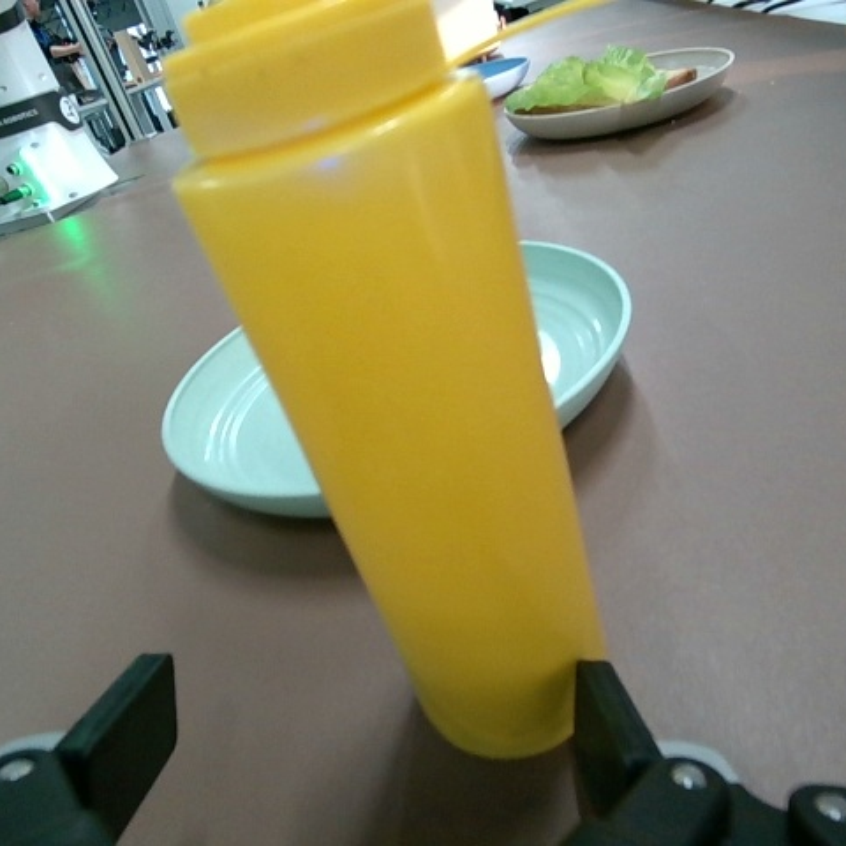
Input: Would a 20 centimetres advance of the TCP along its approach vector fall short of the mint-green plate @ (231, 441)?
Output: Nope.
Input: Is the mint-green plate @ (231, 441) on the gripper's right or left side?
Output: Left.
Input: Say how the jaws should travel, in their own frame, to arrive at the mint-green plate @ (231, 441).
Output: Left 6.9 centimetres, then up 3.9 centimetres, then forward 12.8 centimetres.
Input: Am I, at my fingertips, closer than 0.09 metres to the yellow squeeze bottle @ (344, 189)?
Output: Nope.
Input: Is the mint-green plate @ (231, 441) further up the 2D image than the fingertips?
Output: Yep.
